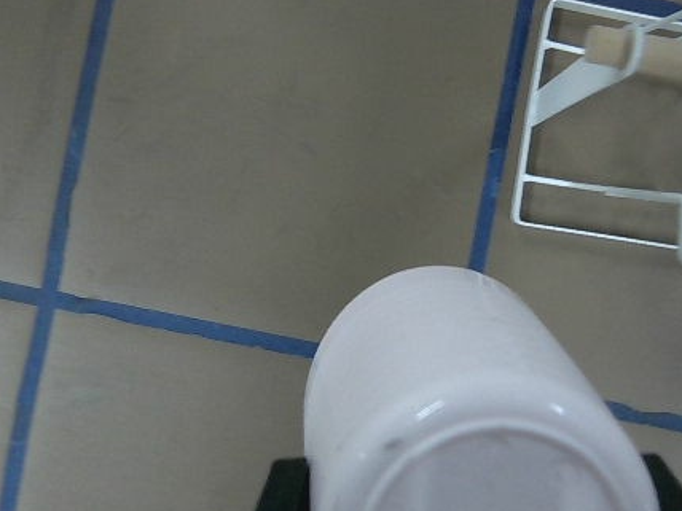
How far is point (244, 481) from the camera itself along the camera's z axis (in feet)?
1.450

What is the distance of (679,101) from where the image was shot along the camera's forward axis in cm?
41.5

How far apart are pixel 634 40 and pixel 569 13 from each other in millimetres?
183

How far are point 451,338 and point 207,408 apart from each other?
12.83 inches

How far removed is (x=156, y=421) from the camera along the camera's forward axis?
0.443 meters

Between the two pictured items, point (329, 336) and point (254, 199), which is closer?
point (329, 336)

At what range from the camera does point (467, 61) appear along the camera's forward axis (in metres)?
0.421

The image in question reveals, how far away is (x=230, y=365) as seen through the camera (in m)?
0.439

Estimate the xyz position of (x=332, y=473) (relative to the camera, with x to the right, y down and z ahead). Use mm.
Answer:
(-1, 36, 124)

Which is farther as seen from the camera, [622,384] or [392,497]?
[622,384]

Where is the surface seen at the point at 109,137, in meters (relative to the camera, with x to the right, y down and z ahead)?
(-0.132, -0.068, 0.436)

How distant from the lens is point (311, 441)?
0.148 meters

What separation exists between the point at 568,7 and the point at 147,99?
0.248m

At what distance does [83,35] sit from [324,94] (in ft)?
0.463

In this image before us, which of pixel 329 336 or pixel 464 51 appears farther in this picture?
pixel 464 51

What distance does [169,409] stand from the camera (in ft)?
1.452

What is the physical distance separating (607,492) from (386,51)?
1.129 feet

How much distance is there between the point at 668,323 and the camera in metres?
0.422

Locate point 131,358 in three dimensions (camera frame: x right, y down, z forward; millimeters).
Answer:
(-120, 59, 442)

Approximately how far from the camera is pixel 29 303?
444 mm

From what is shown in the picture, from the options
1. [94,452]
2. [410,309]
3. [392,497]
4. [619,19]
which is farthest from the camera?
[94,452]

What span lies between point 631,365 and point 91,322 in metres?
0.314

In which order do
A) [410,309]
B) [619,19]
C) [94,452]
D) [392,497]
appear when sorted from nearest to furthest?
1. [392,497]
2. [410,309]
3. [619,19]
4. [94,452]
